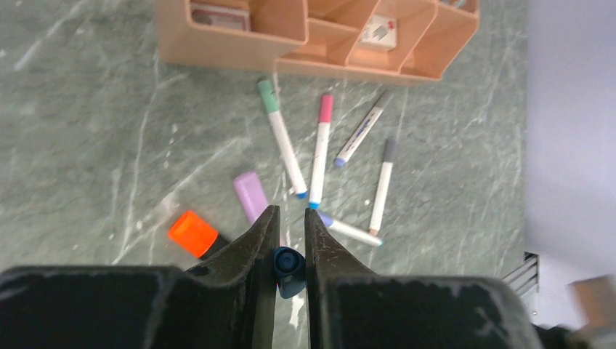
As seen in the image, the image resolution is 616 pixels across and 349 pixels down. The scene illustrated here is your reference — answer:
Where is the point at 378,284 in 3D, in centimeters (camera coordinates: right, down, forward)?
(0.8, 1.2, 3.4)

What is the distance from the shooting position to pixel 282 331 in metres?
0.332

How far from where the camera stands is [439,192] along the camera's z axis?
482 mm

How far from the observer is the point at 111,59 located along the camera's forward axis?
229 millimetres

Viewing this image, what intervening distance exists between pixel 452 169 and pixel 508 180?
8.04 inches

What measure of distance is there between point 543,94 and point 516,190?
0.734 feet

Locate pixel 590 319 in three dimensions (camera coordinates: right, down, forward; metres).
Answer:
(0.168, 0.085, 0.184)

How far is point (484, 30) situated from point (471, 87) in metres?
0.108

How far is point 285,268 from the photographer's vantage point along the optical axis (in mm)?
113

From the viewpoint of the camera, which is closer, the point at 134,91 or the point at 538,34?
the point at 134,91

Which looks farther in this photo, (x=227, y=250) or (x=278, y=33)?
(x=278, y=33)

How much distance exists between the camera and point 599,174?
2.012ft

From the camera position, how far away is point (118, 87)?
9.18 inches

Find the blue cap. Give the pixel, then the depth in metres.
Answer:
[288,268], 0.113 metres

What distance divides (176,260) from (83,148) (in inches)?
4.40

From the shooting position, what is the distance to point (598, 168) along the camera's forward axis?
614 millimetres

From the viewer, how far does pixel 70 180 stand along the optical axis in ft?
0.720

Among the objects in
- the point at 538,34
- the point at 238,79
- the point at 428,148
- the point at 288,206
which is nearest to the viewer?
the point at 238,79

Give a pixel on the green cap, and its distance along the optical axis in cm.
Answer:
(267,95), 29.6 cm
